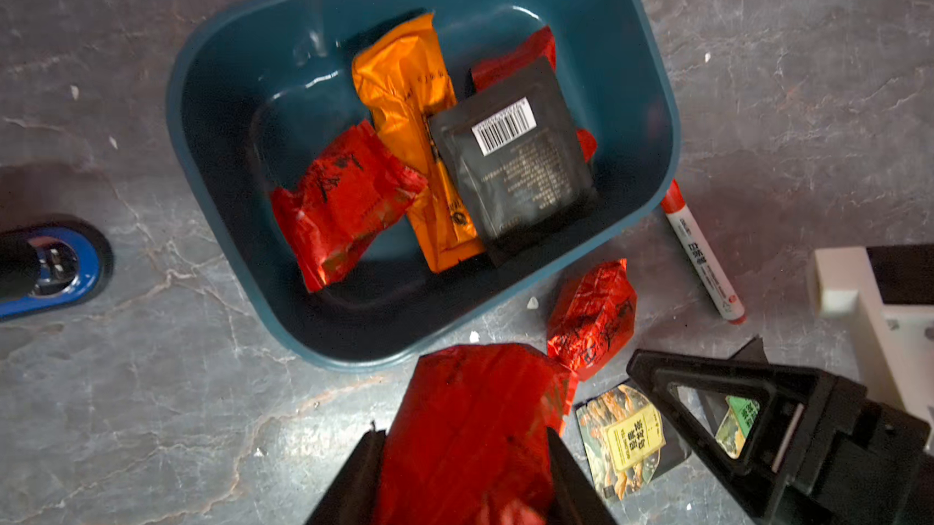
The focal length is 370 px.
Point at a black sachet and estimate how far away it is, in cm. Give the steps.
Pixel: (511, 167)
Edges: (484, 89), (552, 227)
Apparent size = sqrt((552 - 484)^2 + (227 - 89)^2) = 154 px
Actual size: about 8.7 cm
Distance from the camera = focal length * actual size / apparent size = 370 * 8.7 / 154 = 20.9 cm
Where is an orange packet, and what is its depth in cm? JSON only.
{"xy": [406, 80], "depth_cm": 21.1}
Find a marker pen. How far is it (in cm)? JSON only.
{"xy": [700, 258], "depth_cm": 28.9}
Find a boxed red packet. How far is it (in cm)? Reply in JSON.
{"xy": [345, 205], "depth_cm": 19.0}
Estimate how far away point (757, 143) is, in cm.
32.0
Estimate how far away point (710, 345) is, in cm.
30.9
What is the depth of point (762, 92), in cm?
32.1
